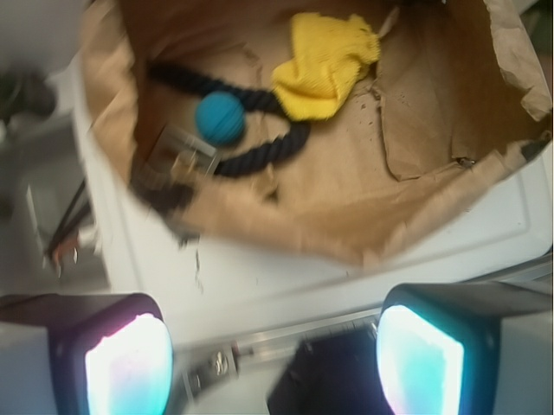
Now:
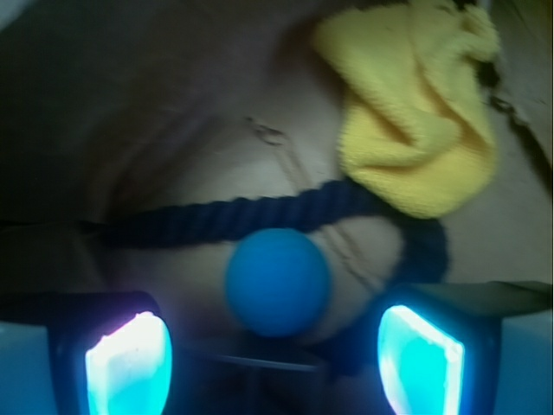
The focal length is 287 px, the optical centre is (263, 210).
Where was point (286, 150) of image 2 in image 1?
[256, 69]
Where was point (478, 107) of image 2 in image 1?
[346, 82]
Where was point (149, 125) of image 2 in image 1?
[196, 25]
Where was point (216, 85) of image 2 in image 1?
[236, 21]
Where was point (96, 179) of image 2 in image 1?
[161, 38]
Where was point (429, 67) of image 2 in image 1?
[333, 54]
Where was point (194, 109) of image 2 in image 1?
[220, 28]
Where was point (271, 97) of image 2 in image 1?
[261, 39]
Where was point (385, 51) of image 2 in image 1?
[317, 39]
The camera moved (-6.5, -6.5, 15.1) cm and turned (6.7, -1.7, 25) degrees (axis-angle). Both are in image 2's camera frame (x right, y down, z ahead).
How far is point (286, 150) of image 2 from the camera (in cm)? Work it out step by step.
In image 1: (256, 69)
Lens distortion: small
Corrected for the turn = (256, 69) rotated by (-6.7, 1.7, -25) degrees = (215, 121)
Parallax in x = 215 - 286 = -71 px
Pixels from centre = 215 - 263 = -48 px
Depth = (focal length × move right - pixels from centre × move ahead) / parallax = (287 × (-6.5) - (-48) × 15.1) / (-71) = (-1865.5 - (-724.8)) / (-71) = -1140.7 / (-71) = 16.1 cm
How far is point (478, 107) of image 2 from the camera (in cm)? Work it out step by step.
In image 1: (346, 82)
Lens distortion: too large to triangulate
Depth ≈ 12.3 cm
